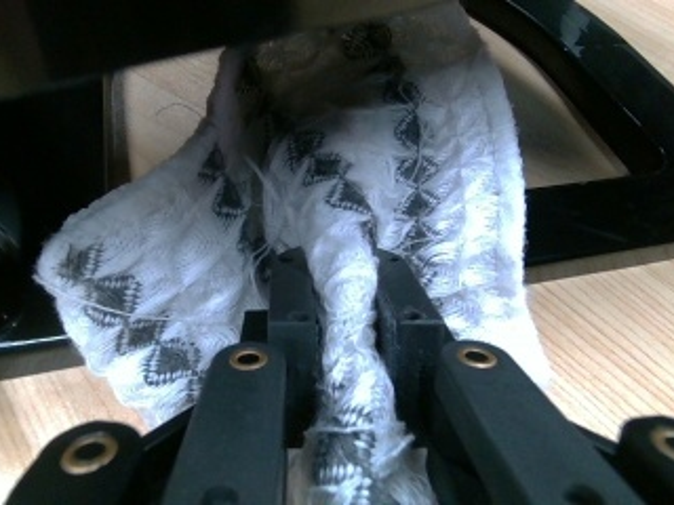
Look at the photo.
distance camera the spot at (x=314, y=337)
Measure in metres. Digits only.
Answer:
0.073
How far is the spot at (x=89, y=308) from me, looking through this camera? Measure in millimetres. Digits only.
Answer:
85
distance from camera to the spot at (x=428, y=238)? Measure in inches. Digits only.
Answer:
3.9
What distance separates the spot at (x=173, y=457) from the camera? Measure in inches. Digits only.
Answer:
2.4
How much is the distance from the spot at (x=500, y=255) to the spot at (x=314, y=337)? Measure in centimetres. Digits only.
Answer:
4.8
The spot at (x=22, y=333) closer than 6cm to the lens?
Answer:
nope
